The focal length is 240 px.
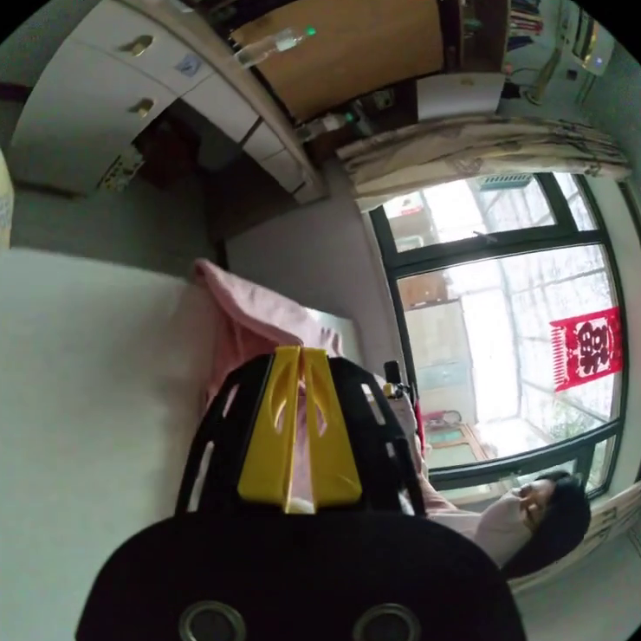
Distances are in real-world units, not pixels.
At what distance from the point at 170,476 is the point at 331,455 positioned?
0.701 ft

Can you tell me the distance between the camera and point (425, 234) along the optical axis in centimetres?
130.3

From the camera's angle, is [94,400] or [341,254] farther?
[341,254]

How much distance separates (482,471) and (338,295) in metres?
1.404

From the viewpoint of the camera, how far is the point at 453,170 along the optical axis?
2.708 ft

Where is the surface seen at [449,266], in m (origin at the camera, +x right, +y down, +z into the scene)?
(0.730, -0.318, 1.259)

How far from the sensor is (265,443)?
69 mm

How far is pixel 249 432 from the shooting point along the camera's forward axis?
72 millimetres

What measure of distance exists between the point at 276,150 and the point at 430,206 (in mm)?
956

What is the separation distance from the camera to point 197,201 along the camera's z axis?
4.193ft

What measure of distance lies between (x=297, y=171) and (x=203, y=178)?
0.842m

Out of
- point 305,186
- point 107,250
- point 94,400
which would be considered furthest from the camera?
point 305,186

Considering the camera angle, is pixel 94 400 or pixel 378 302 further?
pixel 378 302

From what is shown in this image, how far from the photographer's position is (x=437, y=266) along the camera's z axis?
1265 millimetres

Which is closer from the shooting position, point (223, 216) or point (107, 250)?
point (107, 250)

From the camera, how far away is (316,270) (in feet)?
3.871

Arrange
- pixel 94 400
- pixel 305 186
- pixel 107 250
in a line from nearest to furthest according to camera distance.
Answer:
pixel 94 400 < pixel 107 250 < pixel 305 186

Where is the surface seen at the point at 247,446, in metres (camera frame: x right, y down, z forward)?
(-0.023, 0.039, 0.067)

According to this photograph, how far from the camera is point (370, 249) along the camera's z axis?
110.0 cm

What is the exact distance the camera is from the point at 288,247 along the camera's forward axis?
4.035 feet

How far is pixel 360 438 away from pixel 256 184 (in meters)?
1.459

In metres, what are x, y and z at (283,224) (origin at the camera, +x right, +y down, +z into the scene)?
(-0.191, -0.512, 1.239)

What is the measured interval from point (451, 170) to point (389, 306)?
0.660 metres
